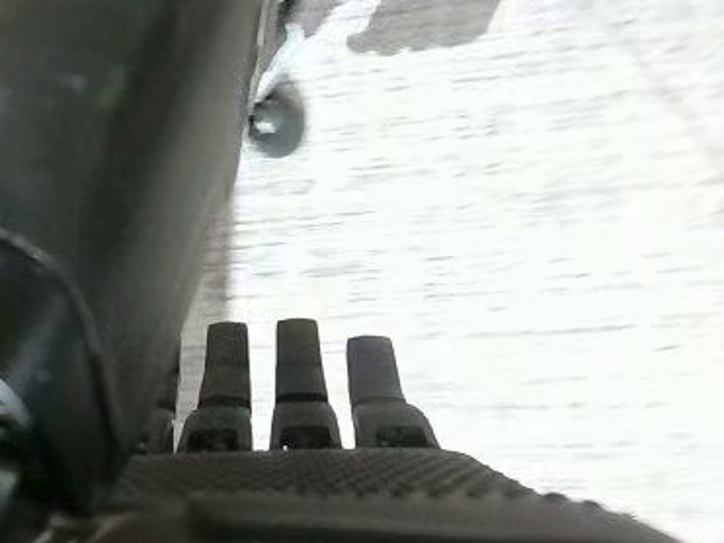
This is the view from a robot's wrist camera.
1. How far off is pixel (547, 22) from whoever took this picture (cm)? A rough figure will do. Leave out the unit.
61
2. From the camera, how far is pixel (713, 336) (cm)? A rough figure will do. Leave out the unit.
65
3. Camera distance of pixel (385, 196) (cm)? A rough figure will do. Leave out the unit.
62
4. Say how far pixel (385, 196) is from pixel (545, 375). Measure in cm. A rough figure will do. Leave out the unit.
24
5. Can you tell how far pixel (641, 125) is from the camera (cm)? A rough figure will do. Leave out the unit.
63
6. In this picture, how far from the camera is pixel (545, 375) (cm)? A rough figure will do. Leave out the unit.
65
